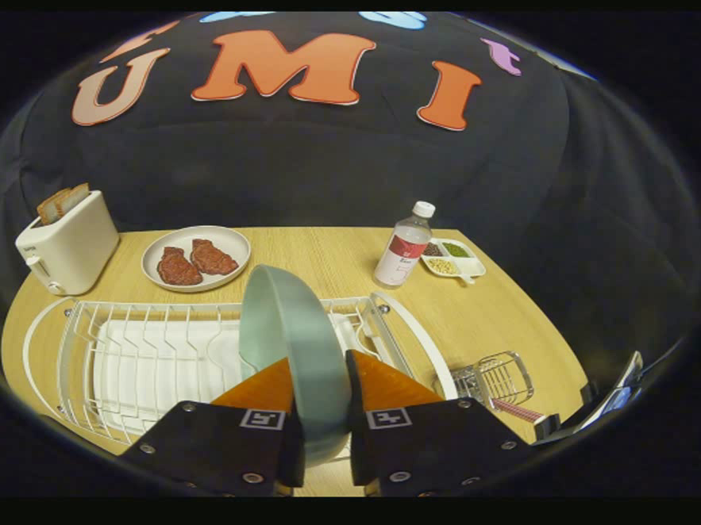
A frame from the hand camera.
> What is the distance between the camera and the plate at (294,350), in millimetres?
The camera is 91 millimetres from the plate at (294,350).
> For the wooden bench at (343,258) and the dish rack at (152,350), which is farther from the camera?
The wooden bench, by depth.
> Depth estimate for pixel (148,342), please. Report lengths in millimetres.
It's about 249 millimetres away.
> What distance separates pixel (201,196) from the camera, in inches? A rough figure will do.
Close to 20 inches.
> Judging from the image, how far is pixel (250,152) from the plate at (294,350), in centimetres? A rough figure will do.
That's roughly 52 centimetres.
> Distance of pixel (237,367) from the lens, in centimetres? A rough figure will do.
About 27 centimetres from the camera.
